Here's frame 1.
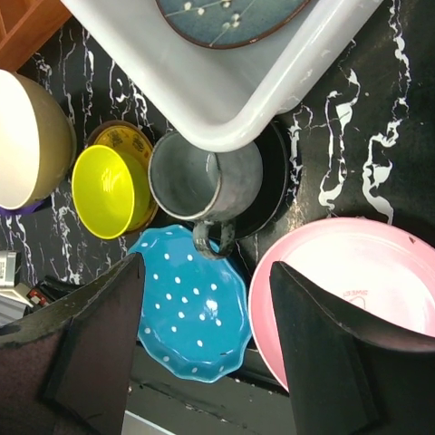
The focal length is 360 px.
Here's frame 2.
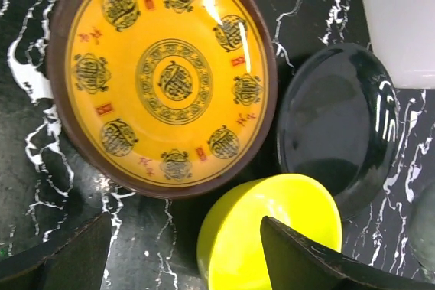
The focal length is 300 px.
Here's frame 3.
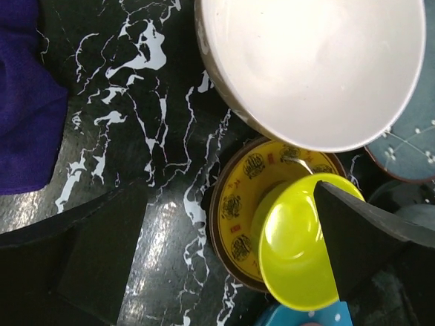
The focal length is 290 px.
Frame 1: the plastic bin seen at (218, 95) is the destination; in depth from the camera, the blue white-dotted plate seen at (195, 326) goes closer
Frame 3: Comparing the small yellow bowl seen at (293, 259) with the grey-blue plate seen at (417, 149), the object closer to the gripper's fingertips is the small yellow bowl.
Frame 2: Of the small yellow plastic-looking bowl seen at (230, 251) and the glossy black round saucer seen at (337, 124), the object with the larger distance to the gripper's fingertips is the glossy black round saucer.
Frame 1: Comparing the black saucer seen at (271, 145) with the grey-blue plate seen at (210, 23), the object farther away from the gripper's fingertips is the grey-blue plate.
